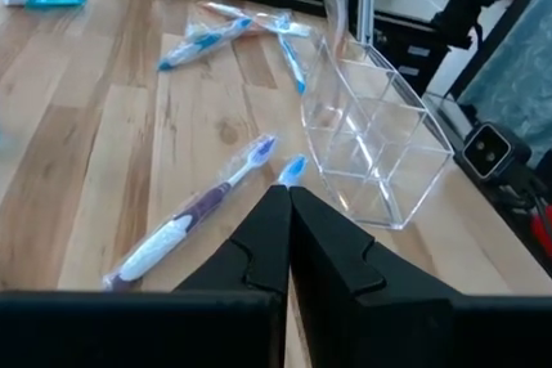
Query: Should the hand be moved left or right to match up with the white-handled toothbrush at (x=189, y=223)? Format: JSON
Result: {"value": "left"}
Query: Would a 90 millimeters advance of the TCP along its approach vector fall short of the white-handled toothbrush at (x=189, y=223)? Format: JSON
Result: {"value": true}
